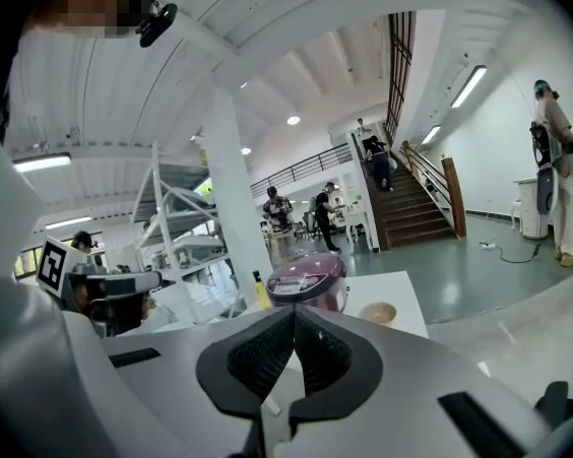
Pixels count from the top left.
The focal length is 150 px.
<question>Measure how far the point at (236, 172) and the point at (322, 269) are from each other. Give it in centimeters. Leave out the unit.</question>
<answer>112.6</answer>
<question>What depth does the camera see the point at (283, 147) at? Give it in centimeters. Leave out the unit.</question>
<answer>741.0</answer>
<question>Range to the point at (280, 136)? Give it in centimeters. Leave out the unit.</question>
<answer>734.2</answer>
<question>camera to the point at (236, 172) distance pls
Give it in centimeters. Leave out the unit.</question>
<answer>124.0</answer>
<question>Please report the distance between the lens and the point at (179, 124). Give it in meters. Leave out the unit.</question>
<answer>1.554</answer>
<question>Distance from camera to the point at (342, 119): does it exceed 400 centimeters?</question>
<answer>yes</answer>
